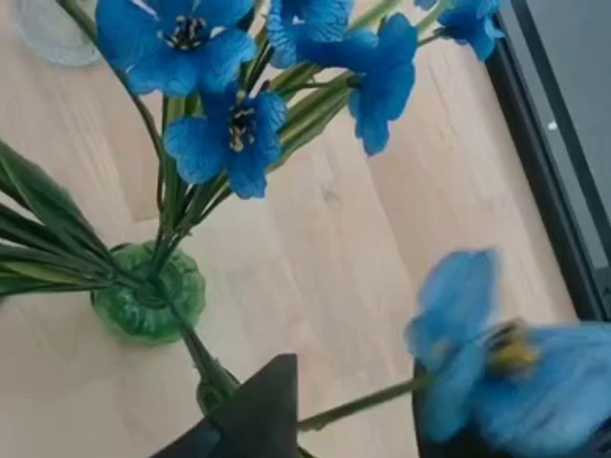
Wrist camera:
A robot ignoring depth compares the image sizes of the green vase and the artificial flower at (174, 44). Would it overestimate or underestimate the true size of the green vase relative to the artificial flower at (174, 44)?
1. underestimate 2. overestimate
1
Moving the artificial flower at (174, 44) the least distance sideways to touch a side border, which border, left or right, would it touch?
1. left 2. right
1
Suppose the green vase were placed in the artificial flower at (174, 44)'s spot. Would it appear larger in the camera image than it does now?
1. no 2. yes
2
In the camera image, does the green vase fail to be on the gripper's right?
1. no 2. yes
2
